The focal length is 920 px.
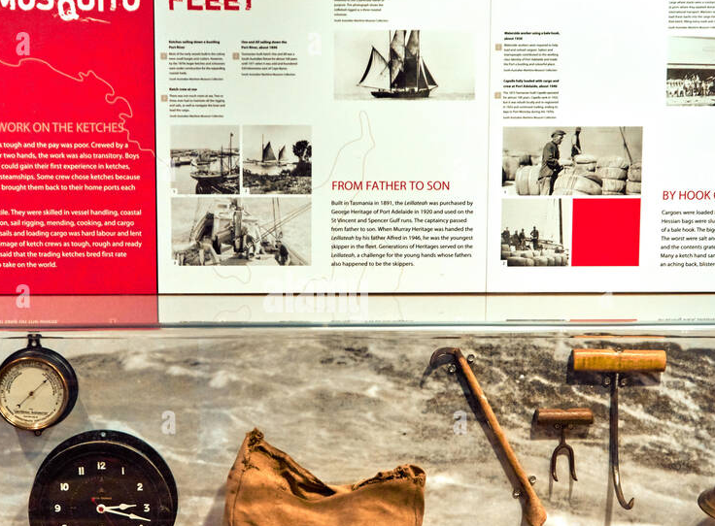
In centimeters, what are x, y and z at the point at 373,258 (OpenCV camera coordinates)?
(4, -1, 241)

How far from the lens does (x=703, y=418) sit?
7.52ft

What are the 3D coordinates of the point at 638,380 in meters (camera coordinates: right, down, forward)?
(0.69, 0.29, 2.28)

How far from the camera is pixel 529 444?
230 centimetres

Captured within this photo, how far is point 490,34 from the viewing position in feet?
7.91

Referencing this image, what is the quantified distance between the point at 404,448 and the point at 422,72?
96cm

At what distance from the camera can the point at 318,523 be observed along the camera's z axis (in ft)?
7.10

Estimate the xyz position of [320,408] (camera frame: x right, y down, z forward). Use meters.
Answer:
(-0.09, 0.36, 2.26)

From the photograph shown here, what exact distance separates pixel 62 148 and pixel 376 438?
109 cm

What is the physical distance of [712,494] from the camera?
7.44 feet

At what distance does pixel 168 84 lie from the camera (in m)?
2.36

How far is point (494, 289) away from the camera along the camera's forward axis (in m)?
2.43

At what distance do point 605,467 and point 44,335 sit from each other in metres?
1.42

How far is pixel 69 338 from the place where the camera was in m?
2.11

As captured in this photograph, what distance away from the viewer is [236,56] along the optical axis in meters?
2.37

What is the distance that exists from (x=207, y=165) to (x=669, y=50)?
1.22 metres

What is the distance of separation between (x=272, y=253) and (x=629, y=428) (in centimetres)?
101

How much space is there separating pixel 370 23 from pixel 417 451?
109 cm
